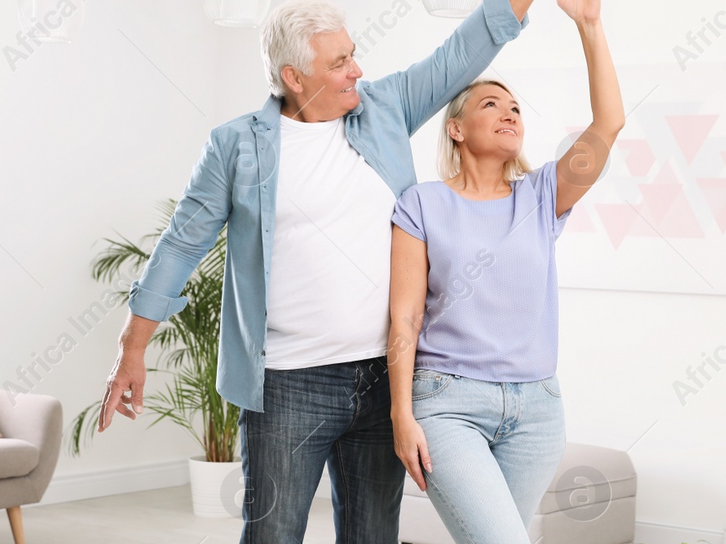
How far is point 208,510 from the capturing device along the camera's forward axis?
5.08 m

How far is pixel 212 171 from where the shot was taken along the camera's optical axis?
2.29m

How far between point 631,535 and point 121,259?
2.72 metres

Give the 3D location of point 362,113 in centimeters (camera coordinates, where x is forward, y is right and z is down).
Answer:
(236, 0, -33)

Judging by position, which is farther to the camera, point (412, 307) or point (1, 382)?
point (1, 382)

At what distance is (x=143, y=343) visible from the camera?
2287mm

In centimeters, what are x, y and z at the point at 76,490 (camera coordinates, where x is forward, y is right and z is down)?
(538, -136, 104)

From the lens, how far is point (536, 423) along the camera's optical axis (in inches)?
81.9

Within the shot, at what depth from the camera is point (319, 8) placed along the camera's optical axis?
2.26 m

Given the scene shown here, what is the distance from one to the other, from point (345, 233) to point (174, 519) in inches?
122

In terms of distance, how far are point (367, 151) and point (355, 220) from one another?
0.15m

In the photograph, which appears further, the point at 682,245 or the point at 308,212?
the point at 682,245

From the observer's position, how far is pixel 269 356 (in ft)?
7.41

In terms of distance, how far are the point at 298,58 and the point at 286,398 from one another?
677mm

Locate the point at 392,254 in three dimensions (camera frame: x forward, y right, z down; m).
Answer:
(2.21, 0.06, -0.03)

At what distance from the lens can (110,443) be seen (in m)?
5.63

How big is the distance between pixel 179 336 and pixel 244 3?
257 centimetres

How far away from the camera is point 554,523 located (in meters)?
4.12

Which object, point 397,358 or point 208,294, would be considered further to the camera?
point 208,294

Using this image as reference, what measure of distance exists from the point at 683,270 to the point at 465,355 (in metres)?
2.91

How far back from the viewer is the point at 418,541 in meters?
4.35
